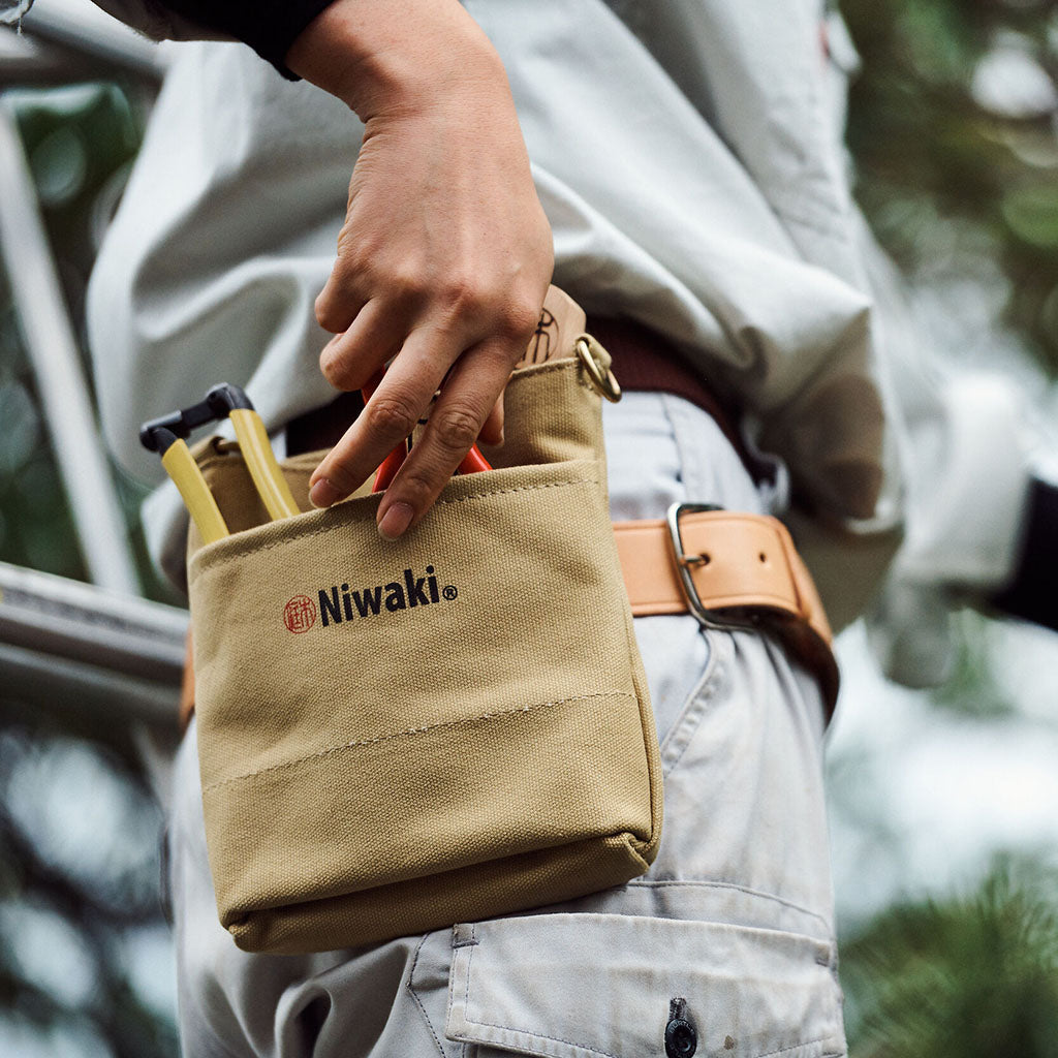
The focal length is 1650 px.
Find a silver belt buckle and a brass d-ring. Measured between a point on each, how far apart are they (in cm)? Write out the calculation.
Silver belt buckle: at (699, 561), depth ≈ 63.2 cm
Brass d-ring: at (598, 367), depth ≈ 59.5 cm
Offset in the image plane ≈ 8.2 cm
Depth offset = 63.2 − 59.5 = 3.7 cm
Distance = √(offset in the image plane² + depth offset²) = √(8.2² + 3.7²) = 9.0 cm
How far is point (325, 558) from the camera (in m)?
0.57
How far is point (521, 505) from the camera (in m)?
0.57
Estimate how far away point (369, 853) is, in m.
0.55
